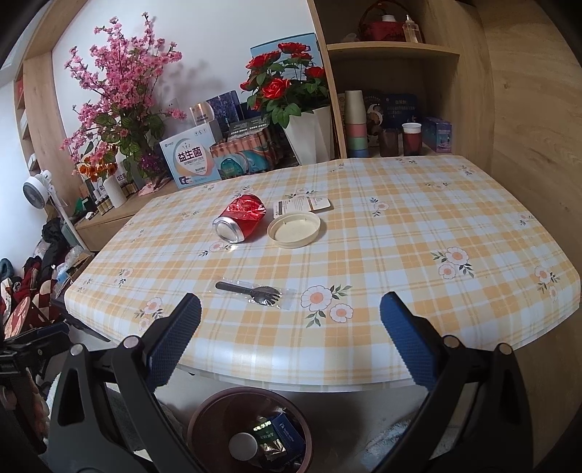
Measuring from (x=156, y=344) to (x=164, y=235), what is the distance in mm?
515

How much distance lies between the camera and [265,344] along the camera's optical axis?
9.11 inches

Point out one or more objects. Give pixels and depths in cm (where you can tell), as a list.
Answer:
- crushed red can (239, 217): 40.5 cm
- fan (36, 193)
- cream round lid (293, 228): 40.3 cm
- clear wrapper (250, 289)
- wooden shelf (394, 51)
- brown bin (250, 433)

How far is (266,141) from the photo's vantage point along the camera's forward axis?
0.699m

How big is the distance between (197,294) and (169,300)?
0.057 m

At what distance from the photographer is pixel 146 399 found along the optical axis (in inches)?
1.55

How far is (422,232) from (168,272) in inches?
18.04

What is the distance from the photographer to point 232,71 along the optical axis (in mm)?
816

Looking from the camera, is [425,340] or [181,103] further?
[181,103]

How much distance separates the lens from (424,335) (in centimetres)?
7.1

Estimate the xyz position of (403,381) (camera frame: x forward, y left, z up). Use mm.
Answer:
(171, -115, -152)

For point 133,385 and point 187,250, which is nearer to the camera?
point 133,385

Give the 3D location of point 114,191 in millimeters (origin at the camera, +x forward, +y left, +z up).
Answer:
(1034, 1077, 254)

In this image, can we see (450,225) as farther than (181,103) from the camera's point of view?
No

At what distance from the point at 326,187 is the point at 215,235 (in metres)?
0.272

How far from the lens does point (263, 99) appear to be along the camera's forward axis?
22.83 inches

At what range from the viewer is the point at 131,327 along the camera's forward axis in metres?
0.280

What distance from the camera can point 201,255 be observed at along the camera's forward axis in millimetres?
401
